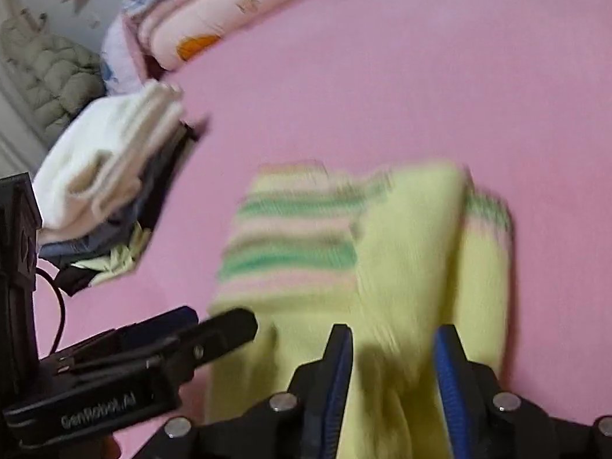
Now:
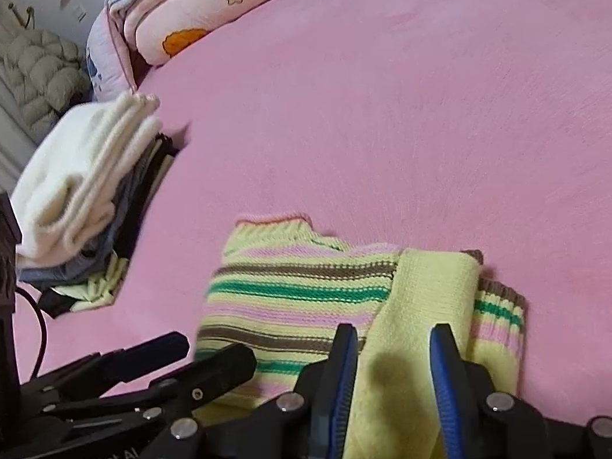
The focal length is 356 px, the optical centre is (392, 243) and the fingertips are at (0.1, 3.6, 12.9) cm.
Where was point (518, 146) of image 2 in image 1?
[512, 116]
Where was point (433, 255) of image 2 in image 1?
[425, 169]
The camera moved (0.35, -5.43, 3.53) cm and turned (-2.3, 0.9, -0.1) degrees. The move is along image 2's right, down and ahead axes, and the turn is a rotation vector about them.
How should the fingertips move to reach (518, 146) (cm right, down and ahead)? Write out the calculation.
Same point in image 1: (512, 116)
Lens distortion: too large to triangulate
Depth ≈ 23.9 cm
Right of the camera ≈ 9.2 cm
Down from the camera ≈ -7.0 cm
Offset = (right, down, depth) - fingertips = (9.2, -7.0, 23.9) - (0.1, 3.6, 12.9) = (9.1, -10.6, 11.0) cm
Would closing now pinch that exact spot? no
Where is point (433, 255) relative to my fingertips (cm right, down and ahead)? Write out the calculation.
Same point in image 1: (425, 169)
Lens distortion: small
With the camera's turn undone = (425, 169) rotated by (2.3, -0.9, 0.1) degrees = (420, 154)
Shift in y = 154 - 255 = -101 px
Pixels from centre = 154 - 243 = -89 px
Depth = (focal length * move down - pixels from centre * move ahead) / shift = (356 * (-5.43) - (-89) * 3.53) / (-101) = (-1933.08 - (-314.17)) / (-101) = -1618.91 / (-101) = 16.0 cm
Right of the camera = (x - centre x) * depth / focal length = (433 - 392) * 16.0 / 356 = 1.8 cm
Down from the camera = (y - centre y) * depth / focal length = (255 - 243) * 16.0 / 356 = 0.5 cm
Offset = (right, down, depth) - fingertips = (1.8, 0.5, 16.0) - (0.1, 3.6, 12.9) = (1.7, -3.1, 3.1) cm
Would closing now pinch that exact spot? no
